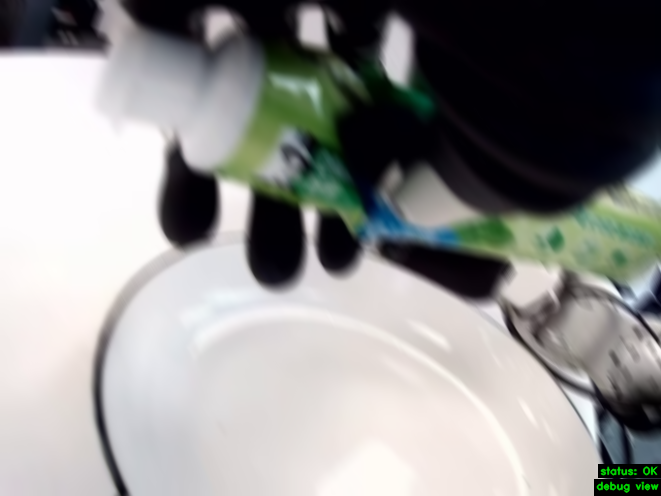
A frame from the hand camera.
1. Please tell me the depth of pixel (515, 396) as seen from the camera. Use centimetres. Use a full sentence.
The range from the camera to pixel (515, 396) is 16 centimeters.
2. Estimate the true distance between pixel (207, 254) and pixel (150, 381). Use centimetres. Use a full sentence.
Pixel (207, 254) and pixel (150, 381) are 5 centimeters apart.
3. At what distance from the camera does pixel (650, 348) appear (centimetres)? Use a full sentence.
The camera is separated from pixel (650, 348) by 17 centimeters.
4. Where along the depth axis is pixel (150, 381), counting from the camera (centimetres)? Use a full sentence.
Pixel (150, 381) appears at a camera distance of 10 centimeters.
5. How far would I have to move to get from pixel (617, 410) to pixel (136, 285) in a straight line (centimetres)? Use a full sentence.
Measured in 3D, the distance from pixel (617, 410) to pixel (136, 285) is 23 centimeters.
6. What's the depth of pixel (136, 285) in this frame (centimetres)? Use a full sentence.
Measured from the camera, pixel (136, 285) is 11 centimeters away.
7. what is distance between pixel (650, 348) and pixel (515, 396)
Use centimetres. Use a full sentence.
The actual distance between pixel (650, 348) and pixel (515, 396) is close to 9 centimeters.
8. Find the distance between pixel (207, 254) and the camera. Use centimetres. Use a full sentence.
Pixel (207, 254) lies at roughly 14 centimeters from the camera.
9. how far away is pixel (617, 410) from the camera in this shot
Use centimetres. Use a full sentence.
In camera coordinates, pixel (617, 410) has a depth of 18 centimeters.
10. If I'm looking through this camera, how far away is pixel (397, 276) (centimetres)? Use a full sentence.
From the look of it, pixel (397, 276) is 18 centimeters from the camera.
